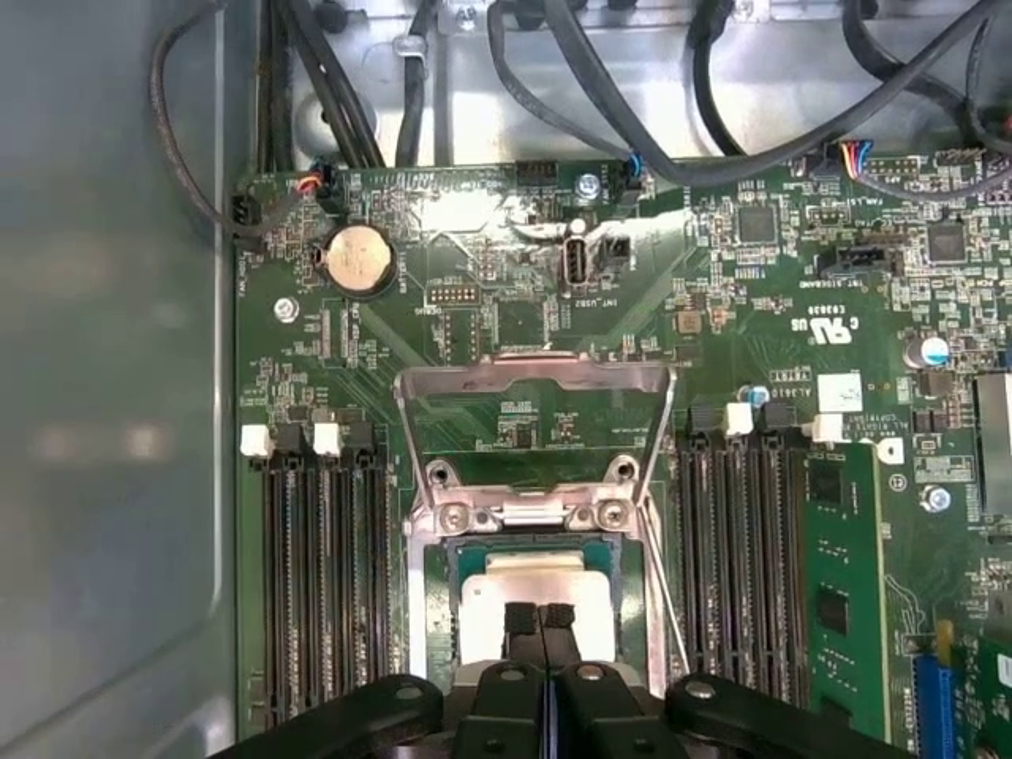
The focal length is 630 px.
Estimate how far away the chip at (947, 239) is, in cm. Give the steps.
Physical span: about 1.2 cm
Endpoints: (947, 223), (947, 263)
Span in pixels = 263 - 223 = 40 px
Distance from the camera = focal length * physical span / span in pixels = 630 * 1.2 / 40 = 18.9 cm
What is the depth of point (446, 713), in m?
0.106
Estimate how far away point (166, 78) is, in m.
0.161
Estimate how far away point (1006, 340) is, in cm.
18.9
